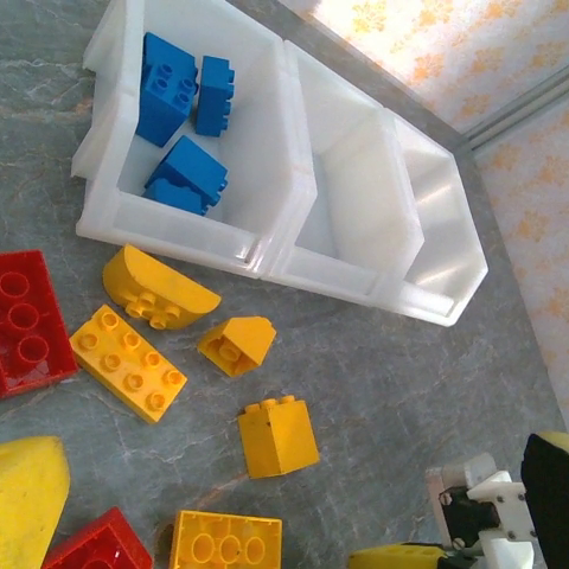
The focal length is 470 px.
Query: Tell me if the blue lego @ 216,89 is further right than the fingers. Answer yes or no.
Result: No.
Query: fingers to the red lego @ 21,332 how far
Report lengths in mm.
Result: Estimated at 170 mm.
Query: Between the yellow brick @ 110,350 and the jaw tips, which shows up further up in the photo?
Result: The yellow brick @ 110,350 is further up in the photo.
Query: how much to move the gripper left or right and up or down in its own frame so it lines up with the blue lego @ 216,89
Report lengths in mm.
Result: You'd move 55 mm left and 54 mm up.
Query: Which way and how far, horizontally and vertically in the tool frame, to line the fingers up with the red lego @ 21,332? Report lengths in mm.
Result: Move 123 mm left and 39 mm down.
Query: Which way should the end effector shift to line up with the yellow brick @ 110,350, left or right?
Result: The answer is left.
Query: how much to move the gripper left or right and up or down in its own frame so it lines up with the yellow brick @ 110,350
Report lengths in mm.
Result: Shift 96 mm left and 66 mm down.
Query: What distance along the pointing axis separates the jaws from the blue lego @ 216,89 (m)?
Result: The blue lego @ 216,89: 0.285 m.
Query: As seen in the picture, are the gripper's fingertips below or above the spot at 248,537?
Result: The gripper's fingertips appear above the spot at 248,537 in the picture.
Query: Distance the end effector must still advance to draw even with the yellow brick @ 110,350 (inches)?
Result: It's 5.4 in.
